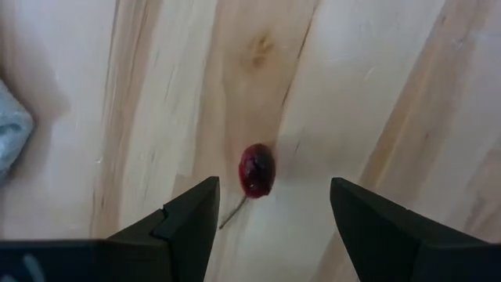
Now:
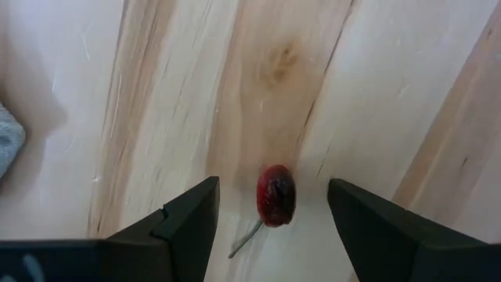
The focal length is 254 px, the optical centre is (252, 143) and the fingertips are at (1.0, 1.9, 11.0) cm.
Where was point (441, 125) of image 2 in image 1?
[405, 104]
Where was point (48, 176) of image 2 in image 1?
[56, 159]
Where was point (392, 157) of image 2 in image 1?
[360, 136]
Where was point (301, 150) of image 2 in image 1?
[280, 129]
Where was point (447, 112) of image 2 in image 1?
[409, 91]
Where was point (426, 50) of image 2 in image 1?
[387, 36]
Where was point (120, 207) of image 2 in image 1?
[120, 184]
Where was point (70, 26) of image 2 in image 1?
[68, 21]
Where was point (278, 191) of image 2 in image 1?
[258, 166]
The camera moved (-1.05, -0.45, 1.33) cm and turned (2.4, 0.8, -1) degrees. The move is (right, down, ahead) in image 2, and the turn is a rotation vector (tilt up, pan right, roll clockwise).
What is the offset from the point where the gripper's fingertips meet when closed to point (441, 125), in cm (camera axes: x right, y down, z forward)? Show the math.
In image 1: (405, 104)
Lens distortion: small
Corrected for the turn = (405, 104) rotated by (-2.4, -0.8, 1) degrees = (400, 118)
Shift in x = 400 - 441 = -41 px
Pixels from centre = 400 - 252 = 148 px
Depth = (focal length * move right - pixels from centre * move ahead) / shift = (254 * (-1.05) - 148 * 1.33) / (-41) = (-266.7 - 196.84) / (-41) = -463.54 / (-41) = 11.3 cm
Right of the camera = (x - centre x) * depth / focal length = (441 - 252) * 11.3 / 254 = 8.4 cm
Down from the camera = (y - centre y) * depth / focal length = (125 - 143) * 11.3 / 254 = -0.8 cm
Offset = (right, down, depth) - fingertips = (8.4, -0.8, 11.3) - (1.0, 1.9, 11.0) = (7.4, -2.7, 0.3) cm
Between the fingers? no
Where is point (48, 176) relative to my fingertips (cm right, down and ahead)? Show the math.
In image 1: (56, 159)
Lens distortion: small
Corrected for the turn = (56, 159) rotated by (-2.4, -0.8, 1) degrees = (49, 166)
Shift in y = 166 - 176 = -10 px
Pixels from centre = 166 - 143 = 23 px
Depth = (focal length * move down - pixels from centre * move ahead) / shift = (254 * (-0.45) - 23 * 1.33) / (-10) = (-114.3 - 30.59) / (-10) = -144.89 / (-10) = 14.5 cm
Right of the camera: about -11.8 cm
Down from the camera: about 1.9 cm
Offset = (right, down, depth) - fingertips = (-11.8, 1.9, 14.5) - (1.0, 1.9, 11.0) = (-12.8, 0.0, 3.5) cm
Between the fingers? no
